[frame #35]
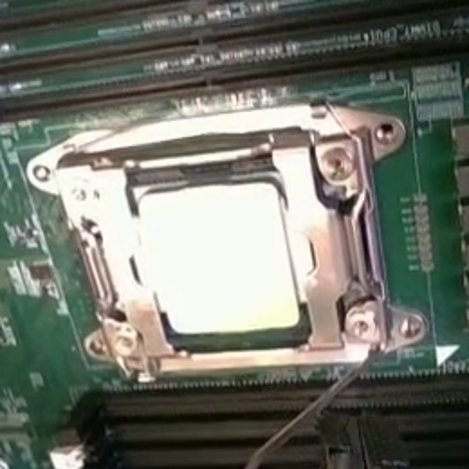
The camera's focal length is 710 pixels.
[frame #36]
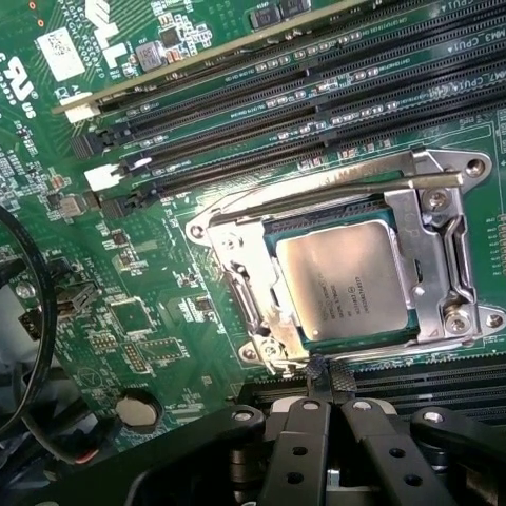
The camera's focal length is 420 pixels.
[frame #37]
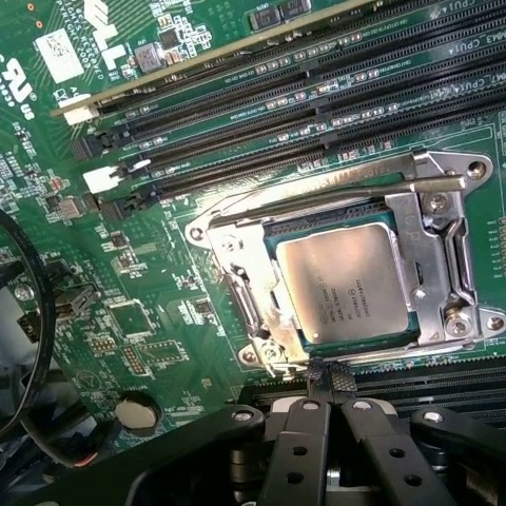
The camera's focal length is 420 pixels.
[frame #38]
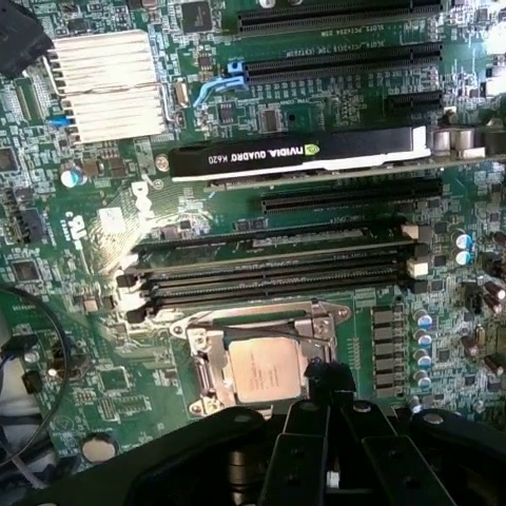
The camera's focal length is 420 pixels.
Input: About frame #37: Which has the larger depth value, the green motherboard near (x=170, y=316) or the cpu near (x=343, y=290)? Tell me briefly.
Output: It would be the green motherboard.
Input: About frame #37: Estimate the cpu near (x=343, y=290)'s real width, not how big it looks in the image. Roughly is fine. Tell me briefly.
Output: Around 38 millimeters, I'd say.
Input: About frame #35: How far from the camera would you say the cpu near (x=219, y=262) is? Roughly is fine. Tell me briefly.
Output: Roughly 190 millimeters from the viewpoint.
